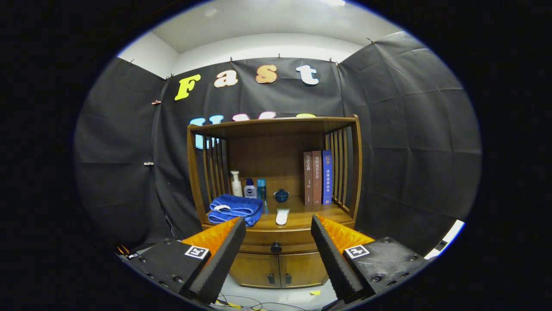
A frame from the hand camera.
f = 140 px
The folded blue towel at column 235, row 208 is less than 670 mm from camera, true? Answer in JSON.
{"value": true}
If I drew a straight line from pixel column 183, row 73 to the top shelf at column 276, row 123, how long would it be? Answer in millimetres. Answer in JSON.
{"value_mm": 1631}
Along the camera's optical axis, how much farther is the small blue lidded cup at column 281, row 195 than the top shelf at column 276, row 123? Answer in millimetres. Answer in JSON.
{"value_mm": 222}
Say the depth of pixel column 225, row 180. Answer in millimetres. Answer in JSON.
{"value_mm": 715}
